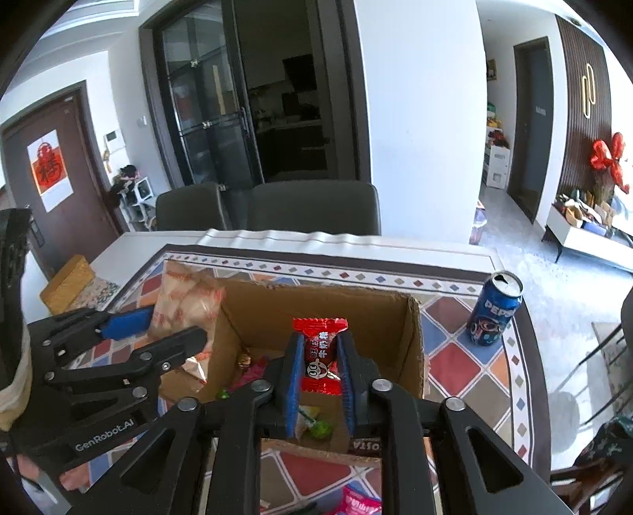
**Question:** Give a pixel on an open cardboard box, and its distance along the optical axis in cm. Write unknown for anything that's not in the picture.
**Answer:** (415, 328), 19.7 cm

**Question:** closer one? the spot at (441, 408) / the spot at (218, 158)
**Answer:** spot at (441, 408)

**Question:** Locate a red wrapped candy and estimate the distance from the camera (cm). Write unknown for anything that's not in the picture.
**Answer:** (319, 349), 11.5 cm

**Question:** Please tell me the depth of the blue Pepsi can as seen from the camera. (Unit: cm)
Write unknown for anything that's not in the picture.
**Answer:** 25.7

